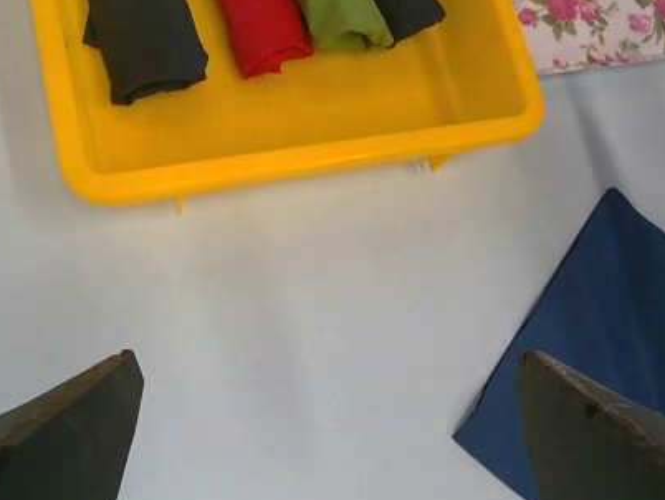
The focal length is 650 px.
claw tip to the yellow tray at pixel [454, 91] distance (centimeters) = 30
